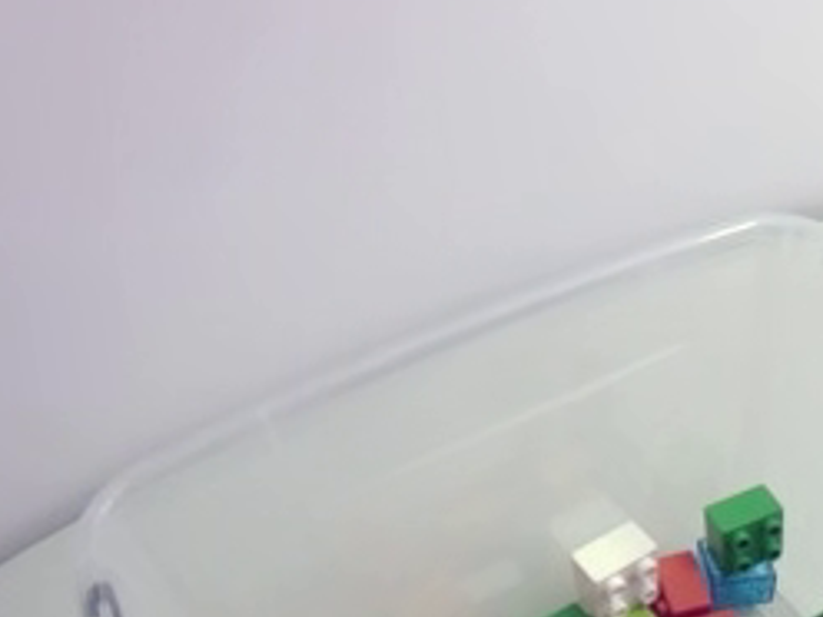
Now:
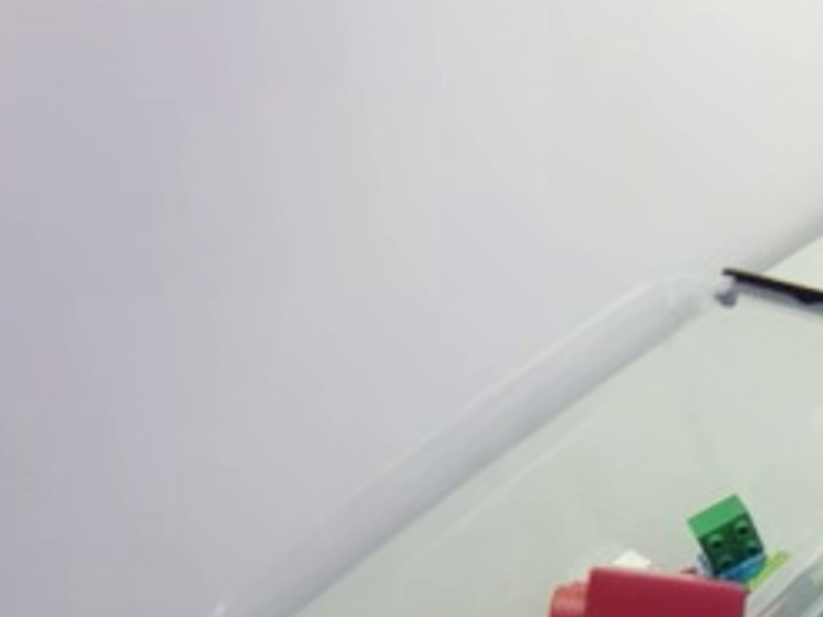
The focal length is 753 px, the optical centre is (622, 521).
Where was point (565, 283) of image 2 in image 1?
[610, 162]
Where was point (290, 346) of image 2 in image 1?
[276, 142]
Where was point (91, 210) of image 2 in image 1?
out of view
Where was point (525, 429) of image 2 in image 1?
[557, 343]
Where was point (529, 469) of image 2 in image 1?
[544, 393]
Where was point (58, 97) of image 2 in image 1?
out of view
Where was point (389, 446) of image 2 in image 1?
[355, 286]
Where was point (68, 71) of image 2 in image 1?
out of view
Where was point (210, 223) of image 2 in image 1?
out of view
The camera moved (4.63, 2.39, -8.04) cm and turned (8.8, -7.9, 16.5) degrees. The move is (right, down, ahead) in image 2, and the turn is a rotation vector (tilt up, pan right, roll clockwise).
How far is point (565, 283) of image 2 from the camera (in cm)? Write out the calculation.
Same point in image 1: (610, 162)
Lens distortion: too large to triangulate
Estimated depth ≈ 60.4 cm
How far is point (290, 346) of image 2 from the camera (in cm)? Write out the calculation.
Same point in image 1: (276, 142)
Lens distortion: too large to triangulate
Estimated depth ≈ 48.6 cm
